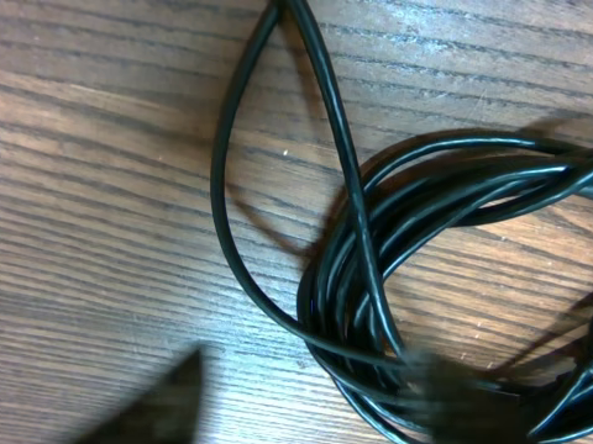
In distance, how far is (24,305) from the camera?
0.464ft

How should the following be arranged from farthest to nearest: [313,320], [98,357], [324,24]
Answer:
[98,357]
[313,320]
[324,24]

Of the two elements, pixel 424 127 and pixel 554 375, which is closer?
pixel 424 127

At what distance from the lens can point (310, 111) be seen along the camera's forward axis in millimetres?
117

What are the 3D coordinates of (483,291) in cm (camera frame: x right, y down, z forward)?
(6.8, 2.5, 14.1)

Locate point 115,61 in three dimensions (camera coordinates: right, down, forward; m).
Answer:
(-0.049, -0.044, 0.112)

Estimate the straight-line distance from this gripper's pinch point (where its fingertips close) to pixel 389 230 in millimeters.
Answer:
44

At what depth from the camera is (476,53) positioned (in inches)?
4.35

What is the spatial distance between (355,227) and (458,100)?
4.9cm

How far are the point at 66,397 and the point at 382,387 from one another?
121mm

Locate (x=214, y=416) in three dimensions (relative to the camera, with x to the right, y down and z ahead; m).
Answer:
(-0.033, 0.078, 0.163)

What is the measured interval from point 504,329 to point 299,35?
12.7 cm

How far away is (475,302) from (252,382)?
9.0 cm

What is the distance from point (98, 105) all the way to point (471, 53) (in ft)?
0.350

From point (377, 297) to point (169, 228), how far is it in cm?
6.9

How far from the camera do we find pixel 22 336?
147 millimetres

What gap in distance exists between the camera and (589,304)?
0.471 ft

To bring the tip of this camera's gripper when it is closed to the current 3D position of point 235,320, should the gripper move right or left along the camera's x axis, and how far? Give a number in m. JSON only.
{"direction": "left", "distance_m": 0.026}

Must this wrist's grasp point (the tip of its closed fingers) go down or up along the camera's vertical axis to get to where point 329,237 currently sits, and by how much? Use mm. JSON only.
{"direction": "up", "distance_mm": 29}

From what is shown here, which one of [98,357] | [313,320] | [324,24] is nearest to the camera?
[324,24]

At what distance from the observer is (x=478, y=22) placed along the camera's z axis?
0.353 ft

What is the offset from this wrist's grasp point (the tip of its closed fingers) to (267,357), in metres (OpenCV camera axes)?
(-0.015, 0.017, 0.056)

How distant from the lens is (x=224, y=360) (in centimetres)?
15.2

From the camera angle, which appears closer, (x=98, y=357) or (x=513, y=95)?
(x=513, y=95)

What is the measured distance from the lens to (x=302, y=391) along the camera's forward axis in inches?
6.23

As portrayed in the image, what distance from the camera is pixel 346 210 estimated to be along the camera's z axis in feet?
0.398
